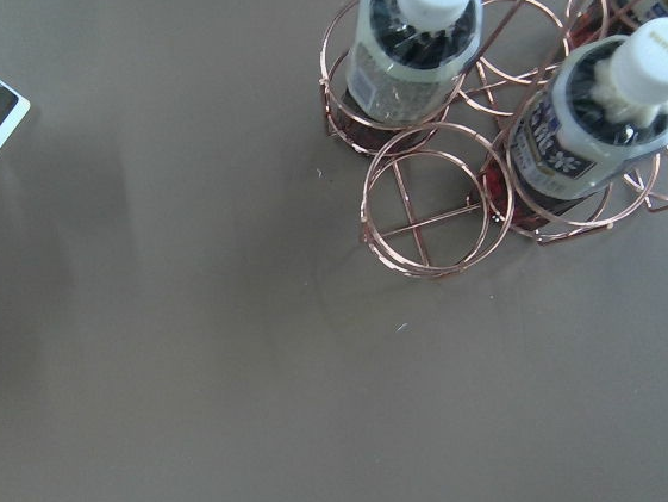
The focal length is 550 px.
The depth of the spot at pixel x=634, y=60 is 22.4 centimetres.
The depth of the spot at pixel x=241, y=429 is 42.1 centimetres.
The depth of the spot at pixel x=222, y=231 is 43.7 centimetres.
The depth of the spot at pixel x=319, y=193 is 43.9 centimetres.
